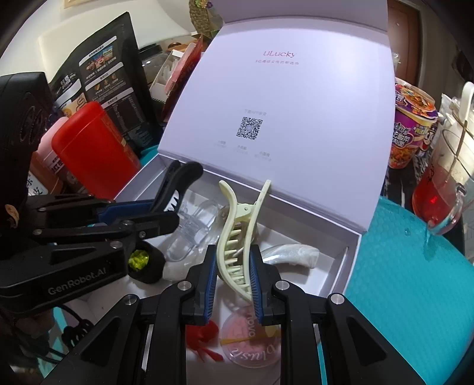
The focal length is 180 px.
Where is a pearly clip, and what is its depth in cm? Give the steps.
Location: (290, 255)
Edge pixels: (289, 264), (291, 243)
Span in the image = sqrt((291 - 289)^2 + (264 - 243)^2) = 21 px
Actual span ≈ 1.5 cm
Distance from the camera = focal length * actual span / span in the image = 180 * 1.5 / 21 = 12.9 cm
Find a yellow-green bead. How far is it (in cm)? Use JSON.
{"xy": [142, 261], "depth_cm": 15.4}
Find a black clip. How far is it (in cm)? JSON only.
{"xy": [181, 181], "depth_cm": 15.2}
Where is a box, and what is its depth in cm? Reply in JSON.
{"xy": [347, 266], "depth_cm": 9.9}
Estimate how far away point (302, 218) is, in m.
0.127
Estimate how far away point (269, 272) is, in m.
0.088
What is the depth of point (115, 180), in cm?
22.8
